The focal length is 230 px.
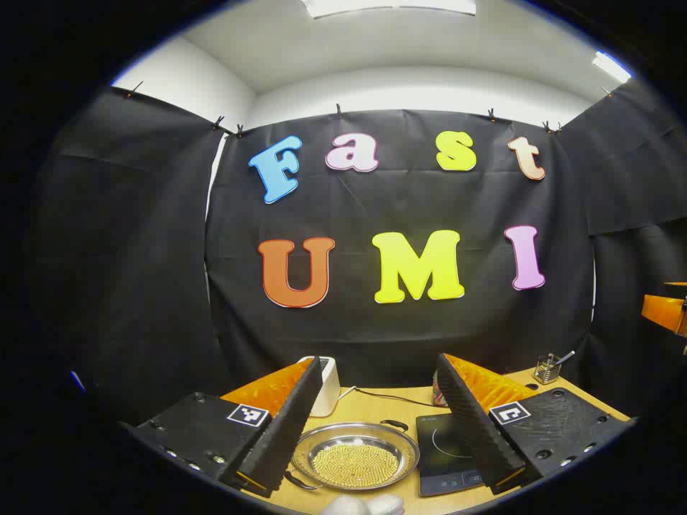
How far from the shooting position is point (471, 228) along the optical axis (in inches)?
30.90

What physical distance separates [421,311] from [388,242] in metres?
0.319

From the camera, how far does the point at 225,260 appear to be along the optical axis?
91.3 cm

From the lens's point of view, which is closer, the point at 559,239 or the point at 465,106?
the point at 559,239

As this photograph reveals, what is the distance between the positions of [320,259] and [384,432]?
67.6 cm

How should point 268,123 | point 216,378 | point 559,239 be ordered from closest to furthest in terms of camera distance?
point 559,239
point 216,378
point 268,123

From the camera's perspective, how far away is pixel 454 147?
32.30 inches

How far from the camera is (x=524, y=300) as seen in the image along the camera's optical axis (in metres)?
0.690

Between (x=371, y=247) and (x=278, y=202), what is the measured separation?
438 mm

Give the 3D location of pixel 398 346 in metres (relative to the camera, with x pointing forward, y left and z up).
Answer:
(0.788, -0.197, -0.384)

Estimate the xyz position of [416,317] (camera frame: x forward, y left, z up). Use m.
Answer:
(0.788, -0.266, -0.256)

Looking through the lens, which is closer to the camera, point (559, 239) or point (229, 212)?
point (559, 239)

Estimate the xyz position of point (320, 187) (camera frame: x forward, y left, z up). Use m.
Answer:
(0.877, 0.101, 0.319)

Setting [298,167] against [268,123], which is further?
[268,123]

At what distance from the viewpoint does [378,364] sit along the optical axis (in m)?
0.792

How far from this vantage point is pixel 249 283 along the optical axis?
2.915ft

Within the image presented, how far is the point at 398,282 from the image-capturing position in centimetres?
81.3

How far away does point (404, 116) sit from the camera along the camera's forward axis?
2.806ft

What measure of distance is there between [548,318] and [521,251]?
34.4 cm

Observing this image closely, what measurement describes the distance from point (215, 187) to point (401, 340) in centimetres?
113.6

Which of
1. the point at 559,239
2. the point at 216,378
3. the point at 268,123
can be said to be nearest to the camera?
the point at 559,239

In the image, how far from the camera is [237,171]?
94.0 centimetres

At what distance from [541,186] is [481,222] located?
40.6 centimetres
